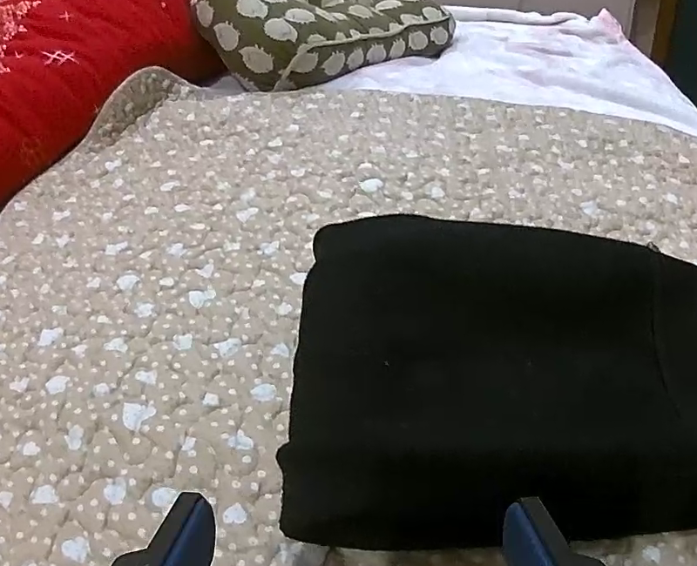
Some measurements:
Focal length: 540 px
[request] Of pixel (522,414) and pixel (191,34), which one is farther from the camera?
[reply] Pixel (191,34).
[request] Report the depth value at pixel (489,286).
[reply] 22.1 centimetres.
[request] farther from camera: pixel (334,250) or pixel (468,549)?
[reply] Pixel (334,250).
[request] What distance is pixel (94,398) from the camera at?
[reply] 23.7 centimetres.
[request] Taking depth into account, what's the distance between pixel (489,286) and pixel (522,414)?
[reply] 6.6 centimetres.
